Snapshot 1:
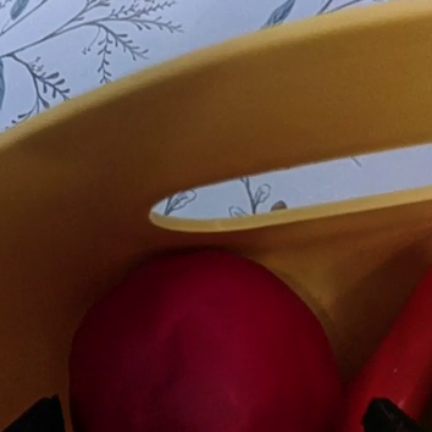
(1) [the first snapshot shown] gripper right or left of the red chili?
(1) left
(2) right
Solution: 1
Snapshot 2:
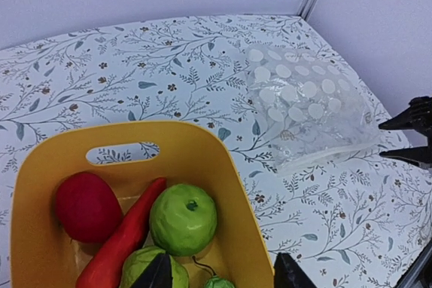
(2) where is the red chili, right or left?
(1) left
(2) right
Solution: 1
